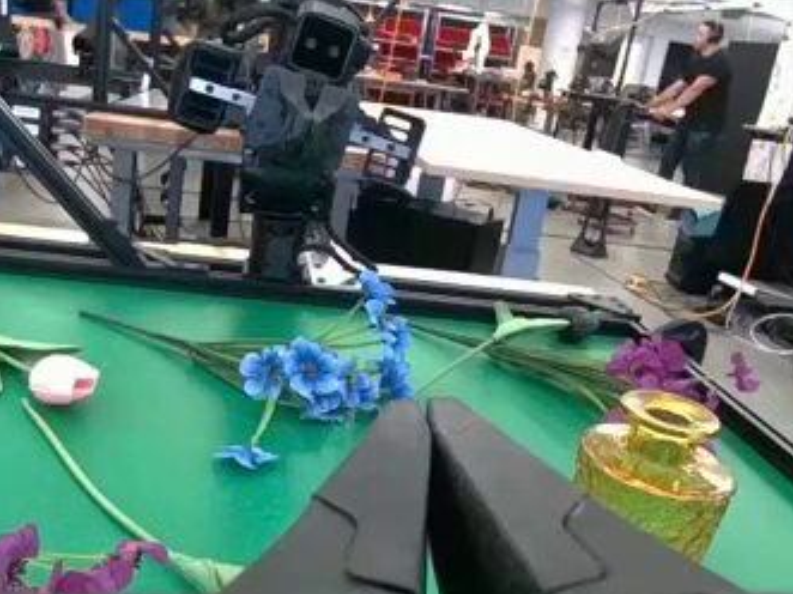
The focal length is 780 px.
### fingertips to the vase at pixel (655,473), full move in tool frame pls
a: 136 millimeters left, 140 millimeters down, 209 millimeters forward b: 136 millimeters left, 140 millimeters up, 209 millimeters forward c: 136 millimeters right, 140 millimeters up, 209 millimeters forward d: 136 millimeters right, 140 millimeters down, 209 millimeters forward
d

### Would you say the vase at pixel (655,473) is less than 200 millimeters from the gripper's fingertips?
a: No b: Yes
a

